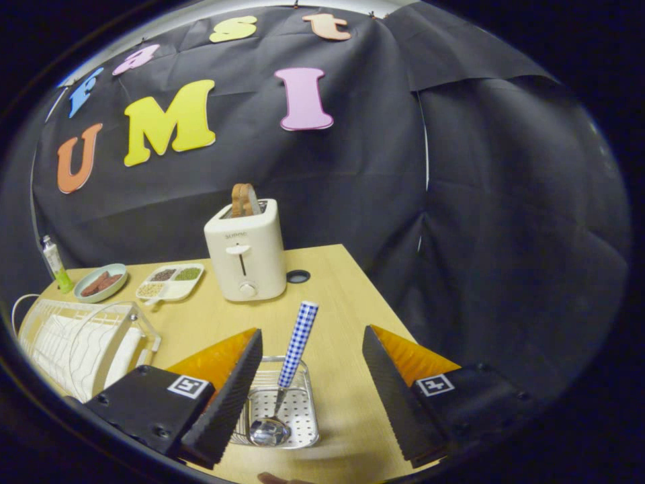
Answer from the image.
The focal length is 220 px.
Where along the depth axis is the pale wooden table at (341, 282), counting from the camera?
17in
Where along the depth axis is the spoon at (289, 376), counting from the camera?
5in
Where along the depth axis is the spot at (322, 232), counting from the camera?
28in
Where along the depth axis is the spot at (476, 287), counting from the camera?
21in
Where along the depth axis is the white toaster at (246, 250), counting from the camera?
12in
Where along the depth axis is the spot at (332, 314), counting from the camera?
13in
